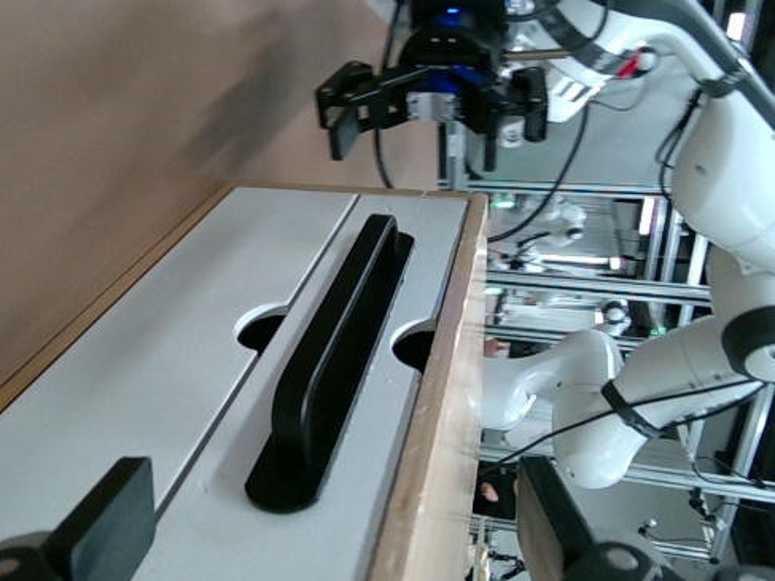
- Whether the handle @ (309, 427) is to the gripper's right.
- no
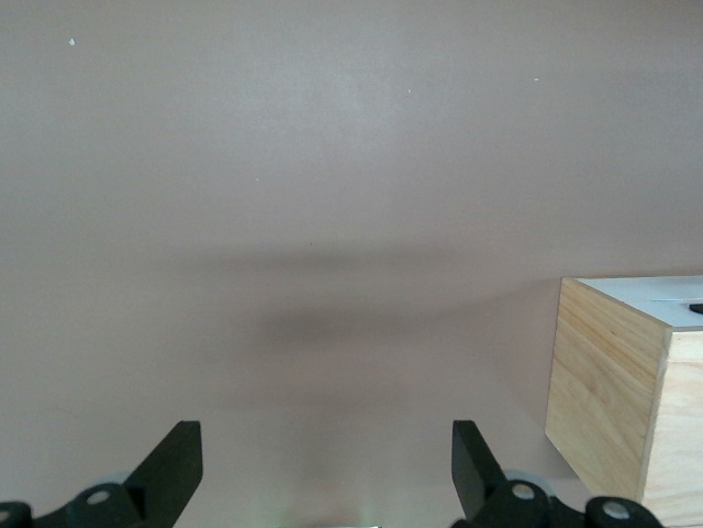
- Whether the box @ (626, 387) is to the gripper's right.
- yes
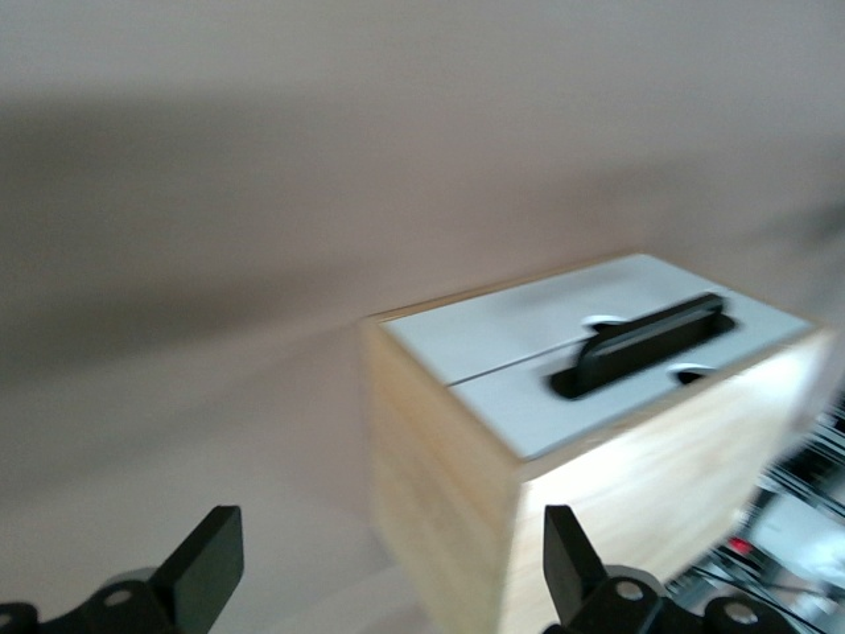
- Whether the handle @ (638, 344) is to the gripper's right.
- yes
